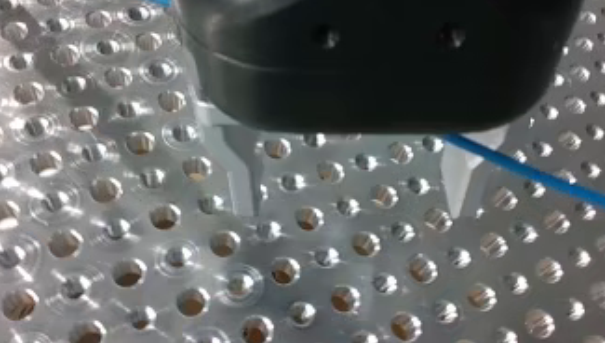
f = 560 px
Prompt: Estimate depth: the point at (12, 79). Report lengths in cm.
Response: 19.0cm.

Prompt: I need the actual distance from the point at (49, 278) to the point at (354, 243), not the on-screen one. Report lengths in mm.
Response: 91mm.

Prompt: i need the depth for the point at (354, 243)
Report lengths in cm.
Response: 18.4cm.

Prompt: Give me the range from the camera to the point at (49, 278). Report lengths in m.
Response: 0.158m.

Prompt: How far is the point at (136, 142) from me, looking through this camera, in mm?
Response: 187mm.

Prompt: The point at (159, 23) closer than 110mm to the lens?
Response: No.

